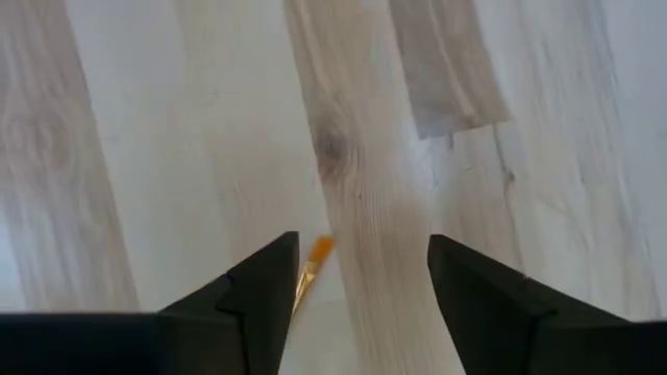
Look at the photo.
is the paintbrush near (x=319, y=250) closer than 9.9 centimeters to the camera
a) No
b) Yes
a
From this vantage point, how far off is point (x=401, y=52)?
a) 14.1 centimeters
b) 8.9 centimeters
a
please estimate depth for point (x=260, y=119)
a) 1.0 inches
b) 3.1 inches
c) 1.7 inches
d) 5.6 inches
d
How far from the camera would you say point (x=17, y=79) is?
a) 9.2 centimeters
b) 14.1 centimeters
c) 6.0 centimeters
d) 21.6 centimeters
b
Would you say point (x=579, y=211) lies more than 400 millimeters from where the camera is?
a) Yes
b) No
b
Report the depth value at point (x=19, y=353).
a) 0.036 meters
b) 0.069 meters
a
